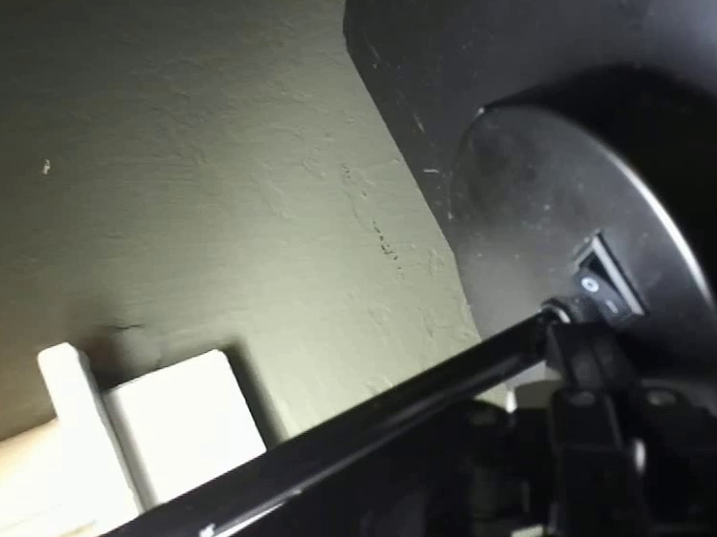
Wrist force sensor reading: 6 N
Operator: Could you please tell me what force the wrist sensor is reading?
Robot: 6 N
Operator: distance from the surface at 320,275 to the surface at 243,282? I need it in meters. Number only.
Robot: 0.044
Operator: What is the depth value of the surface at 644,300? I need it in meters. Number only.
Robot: 0.144
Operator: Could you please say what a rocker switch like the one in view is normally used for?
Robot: Turning something on or off.
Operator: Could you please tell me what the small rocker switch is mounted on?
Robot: The small rocker switch is on the round black part.
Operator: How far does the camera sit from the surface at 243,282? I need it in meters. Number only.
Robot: 0.420
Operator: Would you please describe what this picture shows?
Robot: A tilted close-up shows a round black fixture with a switch and a black bar in front of a textured, greenish-grey wall, with white objects at the lower left.
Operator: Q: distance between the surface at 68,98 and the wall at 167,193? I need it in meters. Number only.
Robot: 0.072
